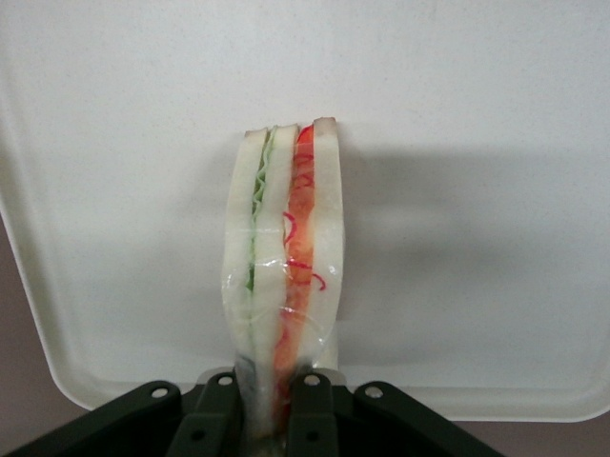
Measured in 3D, the distance from the pale tray at (x=477, y=144) to the sandwich at (x=284, y=270) is 0.130 m.
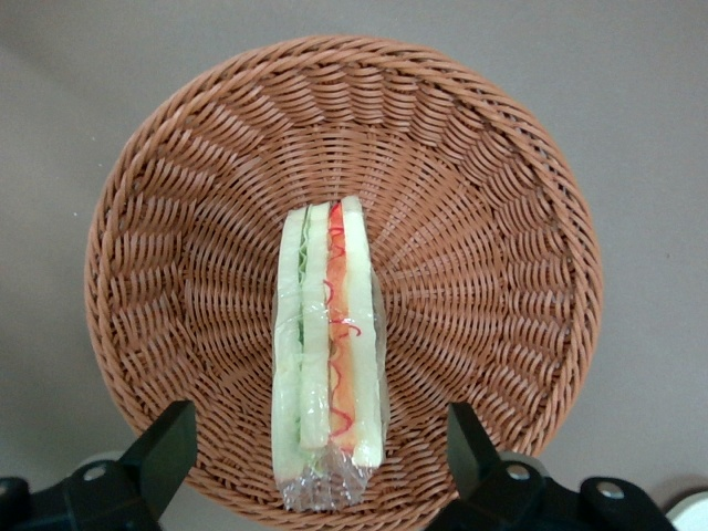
Measured in 3D, the distance from pixel (x=429, y=336) to pixel (x=638, y=370) is 0.156 m.
